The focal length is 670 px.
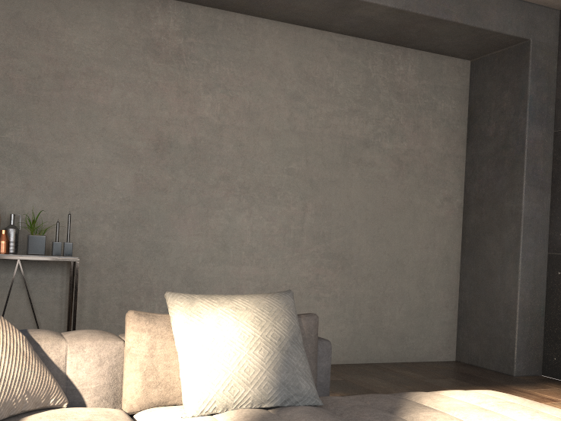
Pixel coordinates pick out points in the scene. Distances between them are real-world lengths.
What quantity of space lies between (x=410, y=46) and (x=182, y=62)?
205cm

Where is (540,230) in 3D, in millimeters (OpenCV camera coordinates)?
(2157, 165, 5559)

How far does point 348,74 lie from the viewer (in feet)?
18.7

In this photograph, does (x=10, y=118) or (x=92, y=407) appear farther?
(x=10, y=118)

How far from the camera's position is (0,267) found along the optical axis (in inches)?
179

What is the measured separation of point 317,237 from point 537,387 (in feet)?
6.71

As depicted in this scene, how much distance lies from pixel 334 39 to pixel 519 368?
311 centimetres

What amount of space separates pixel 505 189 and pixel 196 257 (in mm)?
2662

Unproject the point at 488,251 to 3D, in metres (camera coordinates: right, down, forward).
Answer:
(1.80, 0.36, 5.81)

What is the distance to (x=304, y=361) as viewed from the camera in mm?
2479

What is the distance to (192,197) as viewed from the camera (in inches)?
201

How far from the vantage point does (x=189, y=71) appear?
513 centimetres

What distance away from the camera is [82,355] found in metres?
2.40

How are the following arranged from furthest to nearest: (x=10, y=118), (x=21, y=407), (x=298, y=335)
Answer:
(x=10, y=118)
(x=298, y=335)
(x=21, y=407)

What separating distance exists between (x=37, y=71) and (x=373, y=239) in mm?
2945

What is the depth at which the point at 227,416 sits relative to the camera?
2.23 metres

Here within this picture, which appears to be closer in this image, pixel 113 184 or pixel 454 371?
pixel 113 184

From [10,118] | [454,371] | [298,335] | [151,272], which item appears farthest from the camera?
[454,371]

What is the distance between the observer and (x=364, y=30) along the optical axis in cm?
555

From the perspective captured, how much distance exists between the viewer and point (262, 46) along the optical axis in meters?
5.39

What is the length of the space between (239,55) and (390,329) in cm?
263

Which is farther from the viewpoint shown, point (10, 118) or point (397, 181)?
point (397, 181)

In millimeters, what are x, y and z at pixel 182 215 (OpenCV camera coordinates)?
(-740, 36, 5075)
